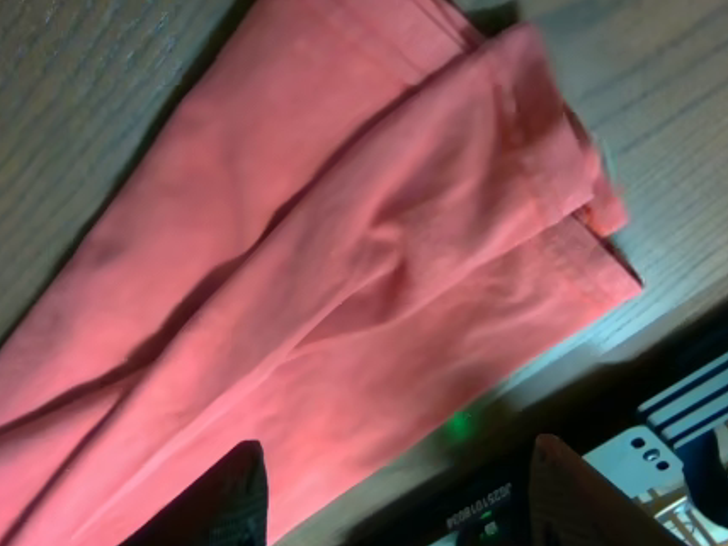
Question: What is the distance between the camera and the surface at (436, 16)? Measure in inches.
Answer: Around 6.1 in

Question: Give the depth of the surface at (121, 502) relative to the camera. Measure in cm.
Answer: Around 27.1 cm

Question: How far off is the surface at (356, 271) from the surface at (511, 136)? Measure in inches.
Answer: Around 2.6 in

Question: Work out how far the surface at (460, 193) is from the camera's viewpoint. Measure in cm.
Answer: Around 17.7 cm

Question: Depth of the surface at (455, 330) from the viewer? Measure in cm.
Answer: Around 23.5 cm

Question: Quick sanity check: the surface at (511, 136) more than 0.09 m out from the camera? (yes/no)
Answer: Yes

